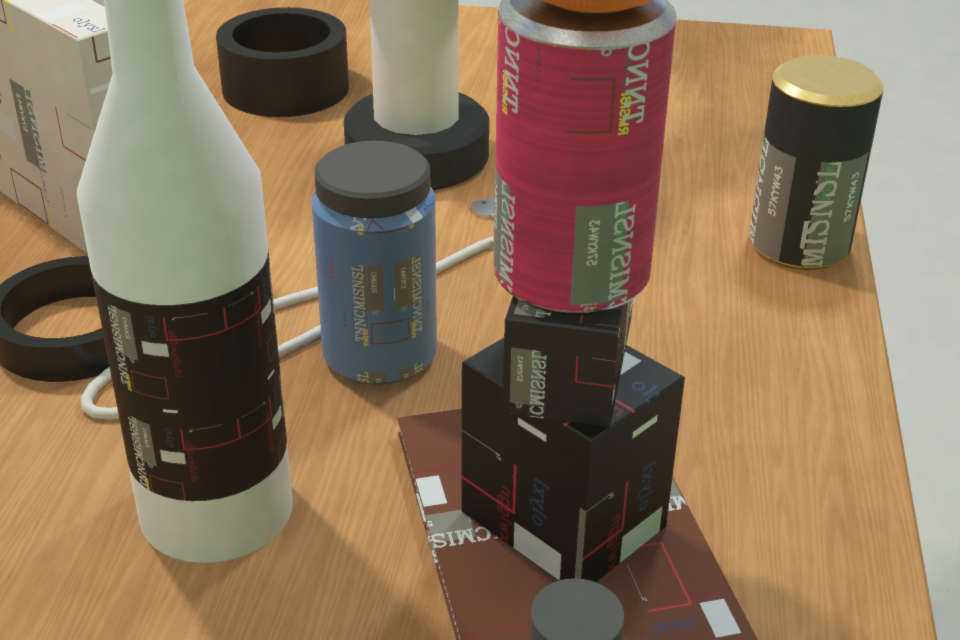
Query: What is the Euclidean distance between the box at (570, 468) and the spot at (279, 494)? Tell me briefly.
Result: Approximately 155 millimetres.
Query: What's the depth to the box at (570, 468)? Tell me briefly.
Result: 568 millimetres from the camera.
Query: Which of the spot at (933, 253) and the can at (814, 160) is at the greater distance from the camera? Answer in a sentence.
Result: I think the spot at (933, 253).
